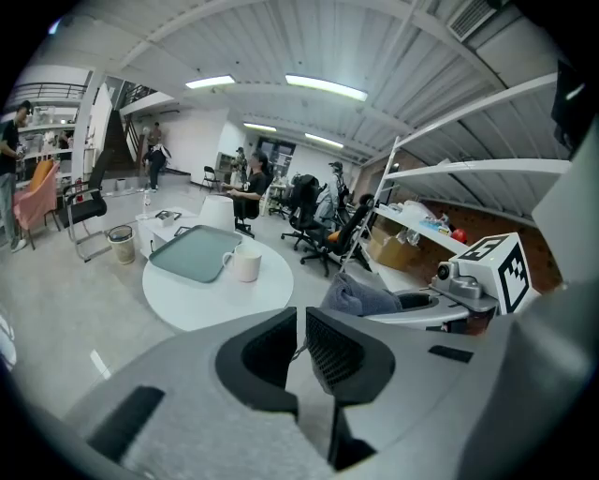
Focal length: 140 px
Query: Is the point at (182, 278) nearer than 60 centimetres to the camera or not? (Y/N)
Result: Y
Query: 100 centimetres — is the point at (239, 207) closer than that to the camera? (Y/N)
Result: N
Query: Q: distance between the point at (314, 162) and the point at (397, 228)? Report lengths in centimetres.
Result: 373 centimetres
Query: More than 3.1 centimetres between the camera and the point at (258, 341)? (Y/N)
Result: Y
